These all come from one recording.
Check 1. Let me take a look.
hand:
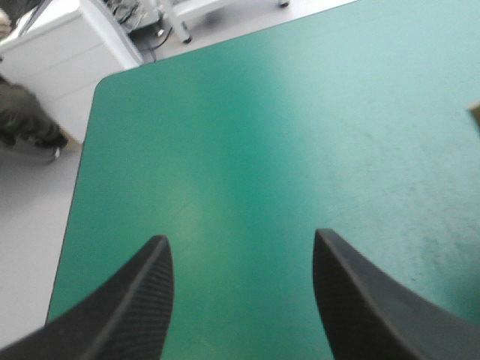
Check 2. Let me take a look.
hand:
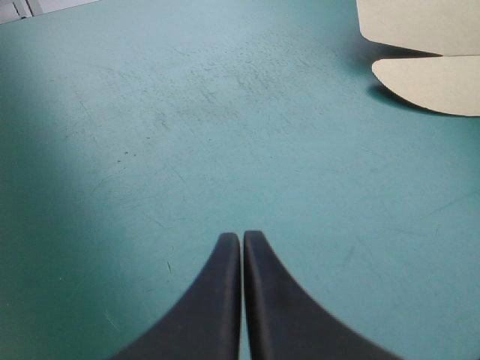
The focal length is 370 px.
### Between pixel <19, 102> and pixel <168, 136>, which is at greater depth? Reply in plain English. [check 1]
That's pixel <19, 102>.

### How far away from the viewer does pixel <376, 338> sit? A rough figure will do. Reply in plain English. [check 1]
Roughly 7 centimetres from the viewpoint.

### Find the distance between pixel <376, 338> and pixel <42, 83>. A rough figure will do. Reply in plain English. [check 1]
Estimated: 166 centimetres.

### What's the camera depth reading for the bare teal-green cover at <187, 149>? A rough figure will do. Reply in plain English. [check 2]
It's 42 centimetres away.

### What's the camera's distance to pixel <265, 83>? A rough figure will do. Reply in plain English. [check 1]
The camera is 58 centimetres from pixel <265, 83>.

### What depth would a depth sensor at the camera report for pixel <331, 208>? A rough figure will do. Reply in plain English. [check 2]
The depth is 36 centimetres.

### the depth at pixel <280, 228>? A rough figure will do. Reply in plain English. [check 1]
Its depth is about 43 centimetres.

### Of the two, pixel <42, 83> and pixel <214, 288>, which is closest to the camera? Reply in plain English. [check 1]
Pixel <214, 288>, by the look of it.

